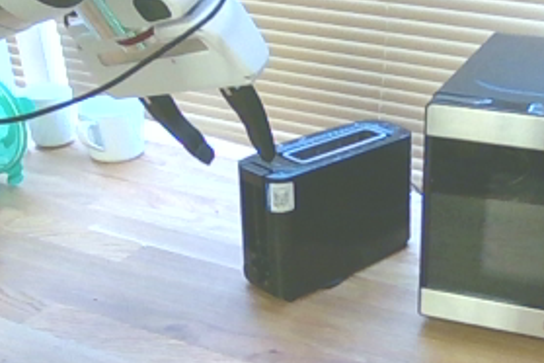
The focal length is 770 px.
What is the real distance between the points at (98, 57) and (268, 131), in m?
0.171
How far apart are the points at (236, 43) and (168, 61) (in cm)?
8.5
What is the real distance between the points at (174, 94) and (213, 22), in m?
0.159
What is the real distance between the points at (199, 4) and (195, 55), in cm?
5.3
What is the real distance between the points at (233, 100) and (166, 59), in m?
0.067
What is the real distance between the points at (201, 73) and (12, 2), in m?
0.178
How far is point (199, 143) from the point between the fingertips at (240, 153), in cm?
4.5
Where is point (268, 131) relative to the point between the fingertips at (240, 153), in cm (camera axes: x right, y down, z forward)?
3.4, -1.4, -4.2
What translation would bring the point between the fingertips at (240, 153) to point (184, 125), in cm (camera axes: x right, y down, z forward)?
-5.5, -2.6, -1.2
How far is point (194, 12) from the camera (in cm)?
61.7
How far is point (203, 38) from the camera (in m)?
0.646
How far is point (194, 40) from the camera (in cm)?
65.3
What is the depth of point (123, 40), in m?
0.664
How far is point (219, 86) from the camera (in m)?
0.696
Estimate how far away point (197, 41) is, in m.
0.653
